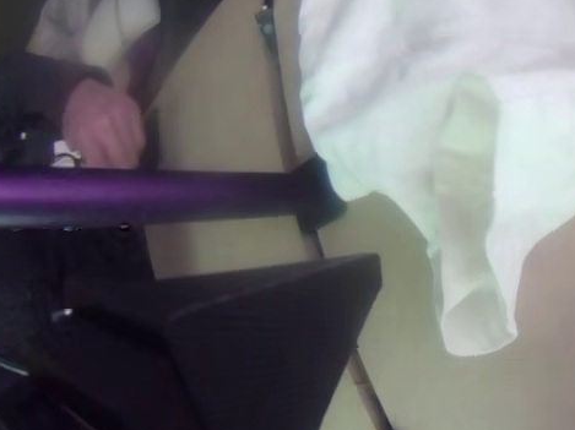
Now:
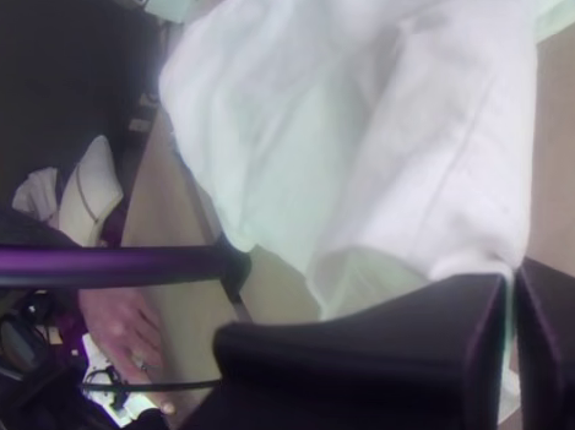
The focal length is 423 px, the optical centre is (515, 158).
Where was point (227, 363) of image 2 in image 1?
on the gripper
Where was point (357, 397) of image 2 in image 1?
on the gripper
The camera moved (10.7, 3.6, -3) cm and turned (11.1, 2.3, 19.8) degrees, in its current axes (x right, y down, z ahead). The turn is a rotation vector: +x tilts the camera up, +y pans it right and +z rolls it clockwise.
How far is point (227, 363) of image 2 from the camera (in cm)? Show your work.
In image 1: it moves with the camera, so can't triangulate
Depth by eye: about 3.6 cm
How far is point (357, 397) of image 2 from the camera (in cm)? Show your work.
In image 1: it moves with the camera, so can't triangulate
Depth by eye: about 3.6 cm
